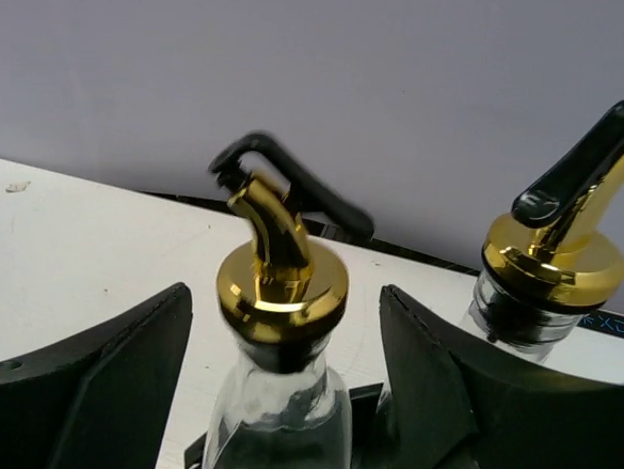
**Is the point at (125,392) more in the foreground than the point at (559,102)?**
Yep

**Depth estimate for the point at (555,61), please. Tell me briefly.**
0.360 m.

**If I'm looking through this camera, how far away is the point at (298,90)? Tell me briefly.**
The depth is 0.460 m.

**Depth ordering question: the point at (486,18) in front of the point at (449,166) relative to the camera?**
Yep

**Looking at this photo, what's the depth of the point at (73,363)? Tell me briefly.**
The camera is 0.076 m from the point at (73,363).

